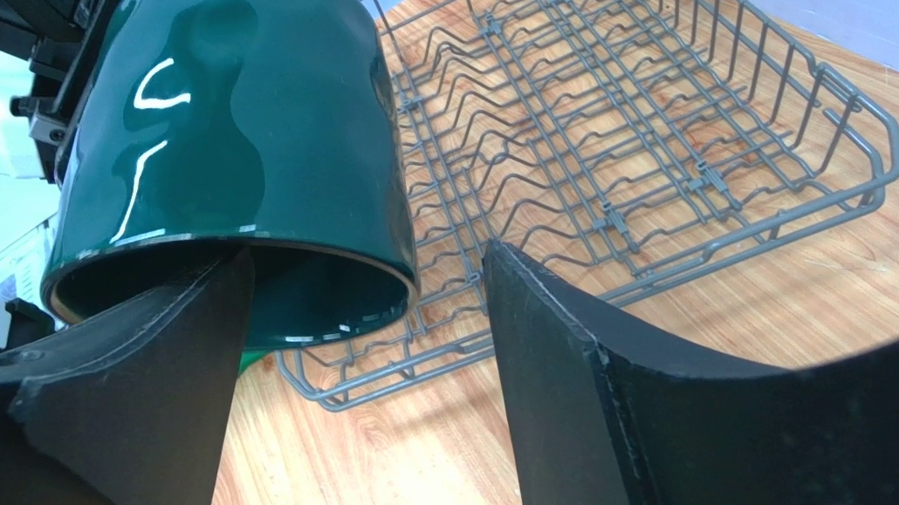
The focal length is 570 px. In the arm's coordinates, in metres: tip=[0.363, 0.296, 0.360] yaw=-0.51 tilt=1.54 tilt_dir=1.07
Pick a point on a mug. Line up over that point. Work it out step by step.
Mug: pixel (224, 139)
Going straight down, the gripper lands at: (366, 253)
Gap right in the picture ≈ -0.012 m
Gap up in the picture ≈ 0.001 m
Picture right, in the arm's axes = (cos(yaw), sin(yaw)) = (cos(-0.51), sin(-0.51)) = (0.873, -0.488)
Picture up, in the arm's axes = (-sin(yaw), cos(yaw)) = (0.488, 0.873)
Move = gap right · picture right + gap up · picture up = -0.012 · (0.873, -0.488) + 0.001 · (0.488, 0.873) = (-0.010, 0.007) m
Target = tip + move = (0.363, 0.296) + (-0.010, 0.007) = (0.353, 0.303) m
Length of the move = √((-0.010)² + 0.007²) = 0.012 m
Lined up before moving (within 0.02 m)? 0.012 < 0.02, so yes
